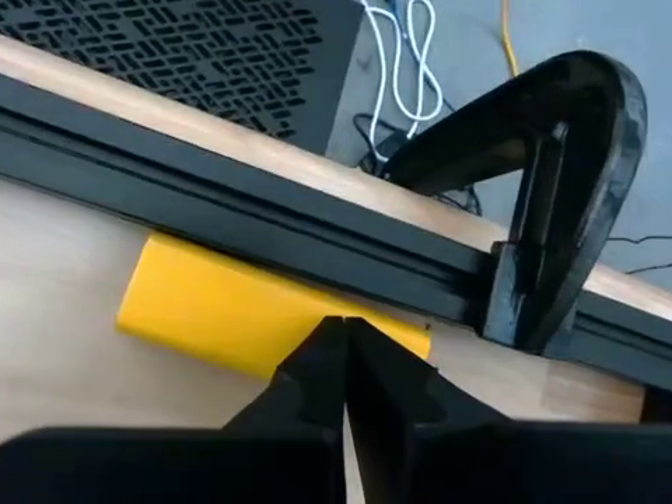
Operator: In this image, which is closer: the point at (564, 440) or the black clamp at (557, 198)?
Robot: point at (564, 440)
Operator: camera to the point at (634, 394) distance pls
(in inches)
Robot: 6.1
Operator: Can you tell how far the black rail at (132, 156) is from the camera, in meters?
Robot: 0.097
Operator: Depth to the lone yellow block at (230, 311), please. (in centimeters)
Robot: 10.4
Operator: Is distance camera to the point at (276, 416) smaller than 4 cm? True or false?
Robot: false
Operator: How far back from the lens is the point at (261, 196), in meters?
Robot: 0.103
